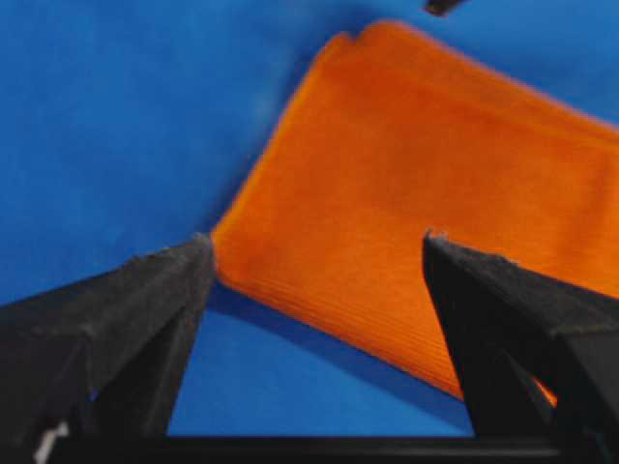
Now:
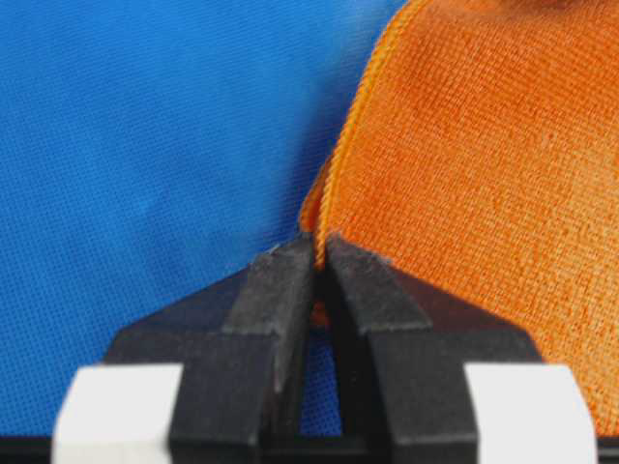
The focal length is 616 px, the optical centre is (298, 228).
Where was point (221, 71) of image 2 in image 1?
[166, 154]
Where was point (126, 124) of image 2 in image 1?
[101, 189]
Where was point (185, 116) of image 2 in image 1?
[141, 183]
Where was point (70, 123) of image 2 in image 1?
[62, 189]
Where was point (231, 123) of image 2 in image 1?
[172, 188]
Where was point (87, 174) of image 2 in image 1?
[74, 222]
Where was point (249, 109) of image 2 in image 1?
[184, 179]
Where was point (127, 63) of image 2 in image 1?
[102, 149]
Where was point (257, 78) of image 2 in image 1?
[190, 159]
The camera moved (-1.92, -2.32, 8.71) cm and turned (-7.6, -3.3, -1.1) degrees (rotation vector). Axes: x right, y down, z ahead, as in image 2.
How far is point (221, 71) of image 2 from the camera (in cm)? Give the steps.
Match in image 1: (166, 154)
Lens distortion: small
Corrected for the turn = (166, 154) rotated by (7.6, 3.3, 1.1) degrees = (202, 68)
Parallax in x = 202 - 221 = -19 px
Pixels from centre = 202 - 298 = -96 px
Depth = (focal length * move right - pixels from centre * move ahead) / parallax = (616 * (-1.92) - (-96) * 8.71) / (-19) = (-1182.72 - (-836.16)) / (-19) = -346.56 / (-19) = 18.2 cm
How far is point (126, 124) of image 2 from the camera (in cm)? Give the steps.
Match in image 1: (101, 189)
Lens distortion: small
Corrected for the turn = (101, 189) rotated by (7.6, 3.3, 1.1) degrees = (138, 104)
Parallax in y = 104 - 124 = -20 px
Pixels from centre = 104 - 228 = -124 px
Depth = (focal length * move down - pixels from centre * move ahead) / parallax = (616 * (-2.32) - (-124) * 8.71) / (-20) = (-1429.12 - (-1080.04)) / (-20) = -349.08 / (-20) = 17.5 cm
